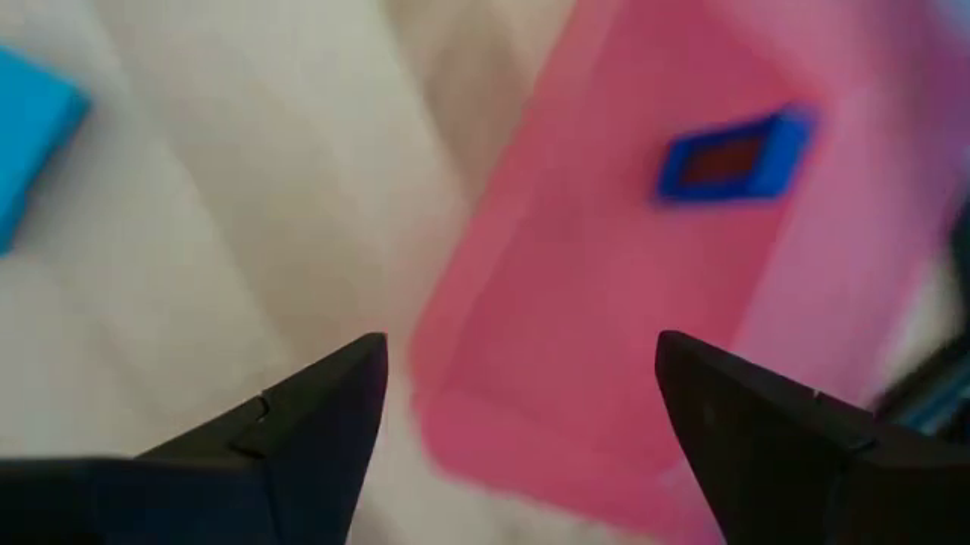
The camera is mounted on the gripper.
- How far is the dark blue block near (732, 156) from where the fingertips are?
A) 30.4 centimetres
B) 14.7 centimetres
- B)
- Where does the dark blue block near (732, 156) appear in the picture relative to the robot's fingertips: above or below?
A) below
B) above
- B)
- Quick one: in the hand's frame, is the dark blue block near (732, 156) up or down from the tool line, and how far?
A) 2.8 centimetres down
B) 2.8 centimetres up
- B)
